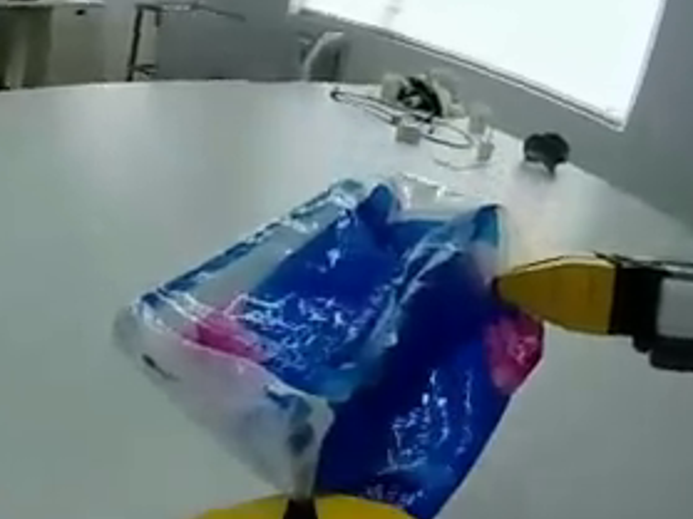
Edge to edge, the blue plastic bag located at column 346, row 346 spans 0.101 m.
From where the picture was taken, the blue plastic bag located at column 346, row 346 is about 0.143 m away.
